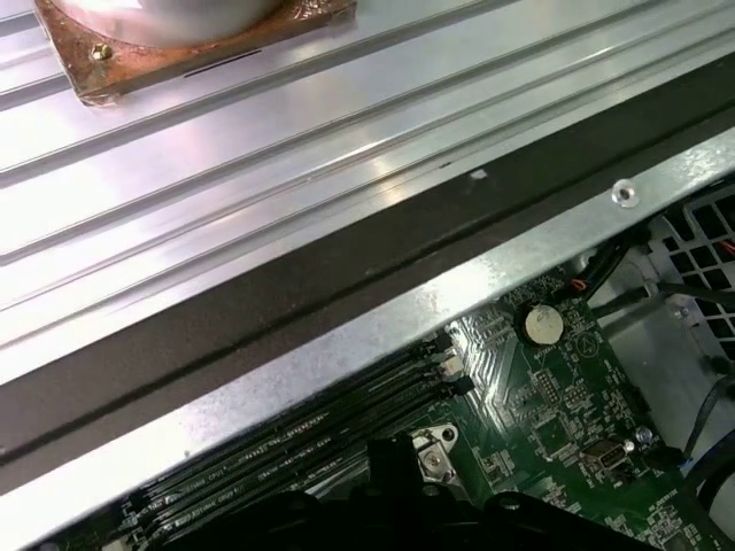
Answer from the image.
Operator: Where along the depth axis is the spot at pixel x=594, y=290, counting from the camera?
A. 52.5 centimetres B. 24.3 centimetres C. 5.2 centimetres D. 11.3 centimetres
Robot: B
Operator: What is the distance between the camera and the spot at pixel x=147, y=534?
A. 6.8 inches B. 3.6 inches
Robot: A
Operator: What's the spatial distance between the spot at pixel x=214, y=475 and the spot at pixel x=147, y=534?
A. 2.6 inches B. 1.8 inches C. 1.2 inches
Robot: C
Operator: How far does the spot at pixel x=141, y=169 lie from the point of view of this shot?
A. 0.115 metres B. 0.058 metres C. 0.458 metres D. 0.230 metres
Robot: D
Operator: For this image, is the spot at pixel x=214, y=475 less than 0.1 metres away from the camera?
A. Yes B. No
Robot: B
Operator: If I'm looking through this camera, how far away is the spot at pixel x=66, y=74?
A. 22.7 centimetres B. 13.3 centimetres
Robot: A
